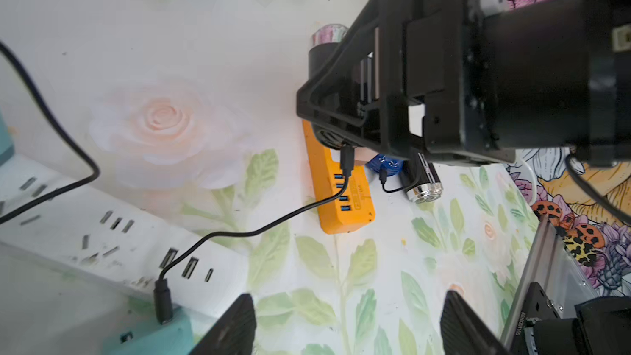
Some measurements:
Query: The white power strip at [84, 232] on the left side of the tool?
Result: yes
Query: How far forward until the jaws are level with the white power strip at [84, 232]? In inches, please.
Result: 2.6
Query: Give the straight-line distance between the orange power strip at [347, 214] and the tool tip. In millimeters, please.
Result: 183
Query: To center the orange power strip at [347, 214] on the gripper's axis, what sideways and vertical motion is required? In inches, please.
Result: 0.1 to the left and 3.6 down
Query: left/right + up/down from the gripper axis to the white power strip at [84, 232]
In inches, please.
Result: 6.1 to the left and 1.1 down
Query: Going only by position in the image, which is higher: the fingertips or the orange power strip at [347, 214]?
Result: the orange power strip at [347, 214]
